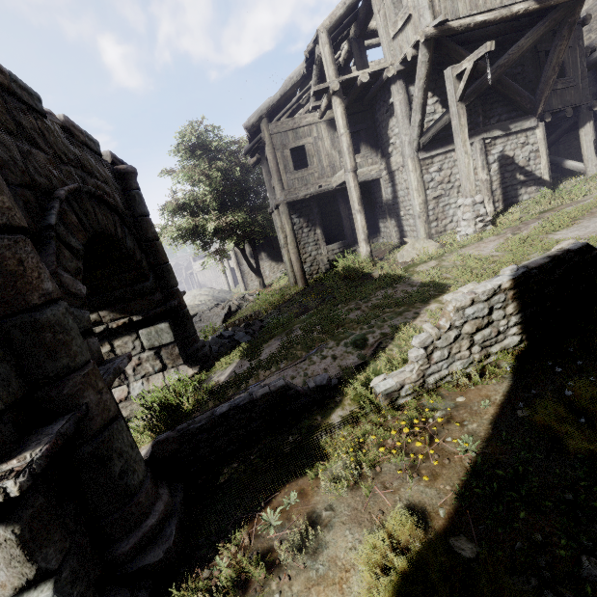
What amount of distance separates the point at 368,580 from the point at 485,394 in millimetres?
2210

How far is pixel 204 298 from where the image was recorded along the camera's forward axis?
30.1 m

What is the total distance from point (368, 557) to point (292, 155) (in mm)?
18235

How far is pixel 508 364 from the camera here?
373cm

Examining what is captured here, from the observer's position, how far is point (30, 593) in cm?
222

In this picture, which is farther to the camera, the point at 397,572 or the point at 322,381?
the point at 322,381

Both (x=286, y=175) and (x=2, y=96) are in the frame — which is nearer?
(x=2, y=96)

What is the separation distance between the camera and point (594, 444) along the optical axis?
91.0 inches

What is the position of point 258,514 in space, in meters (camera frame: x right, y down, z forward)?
(-0.42, 2.29, 3.29)

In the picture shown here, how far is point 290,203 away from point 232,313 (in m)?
7.41

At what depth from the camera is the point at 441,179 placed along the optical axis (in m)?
11.2

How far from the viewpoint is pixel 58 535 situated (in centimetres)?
237

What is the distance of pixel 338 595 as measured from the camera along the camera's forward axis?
89.6 inches

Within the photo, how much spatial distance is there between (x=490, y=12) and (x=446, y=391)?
10741 millimetres

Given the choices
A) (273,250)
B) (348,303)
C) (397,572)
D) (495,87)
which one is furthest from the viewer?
(273,250)

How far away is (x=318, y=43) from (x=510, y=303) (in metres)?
11.2

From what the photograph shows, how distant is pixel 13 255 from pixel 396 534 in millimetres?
3788

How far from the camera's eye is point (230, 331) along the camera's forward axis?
11.5 meters

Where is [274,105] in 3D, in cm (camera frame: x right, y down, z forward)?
(-98, -791, 1261)

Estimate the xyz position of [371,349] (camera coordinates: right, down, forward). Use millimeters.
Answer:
(1165, 808, 4886)

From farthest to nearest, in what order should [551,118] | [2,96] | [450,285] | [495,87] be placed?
[551,118] > [495,87] > [450,285] > [2,96]

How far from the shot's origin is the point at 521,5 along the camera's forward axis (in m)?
8.39

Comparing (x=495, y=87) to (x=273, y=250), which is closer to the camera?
(x=495, y=87)
